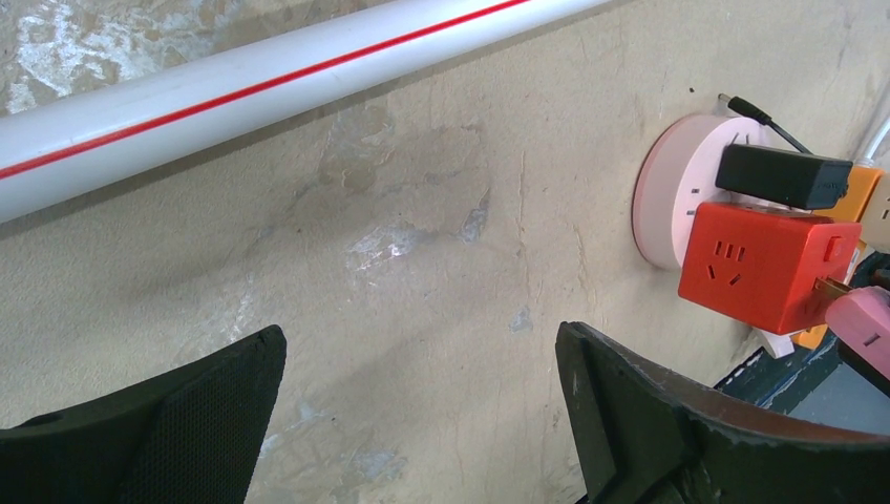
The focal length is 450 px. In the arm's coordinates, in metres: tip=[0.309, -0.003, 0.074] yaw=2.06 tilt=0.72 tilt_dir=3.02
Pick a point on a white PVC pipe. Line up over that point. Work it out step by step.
White PVC pipe: at (82, 142)
Where the gripper would land: (367, 274)
Gap right in the picture: about -0.088 m
Gap up in the picture: about 0.060 m
Picture right, in the arm's axes = (cos(yaw), sin(yaw)) = (cos(2.06), sin(2.06)) = (-0.470, 0.883)
Picture up, in the arm's axes = (-sin(yaw), cos(yaw)) = (-0.883, -0.470)
Move = gap right * picture right + gap up * picture up = -0.088 * (-0.470, 0.883) + 0.060 * (-0.883, -0.470) = (-0.012, -0.106) m
Target = tip + move = (0.309, -0.003) + (-0.012, -0.106) = (0.297, -0.109) m
Length of the move = sqrt((-0.012)^2 + (-0.106)^2) = 0.107 m
Lined up before moving (within 0.02 m)? 0.107 >= 0.02, so no
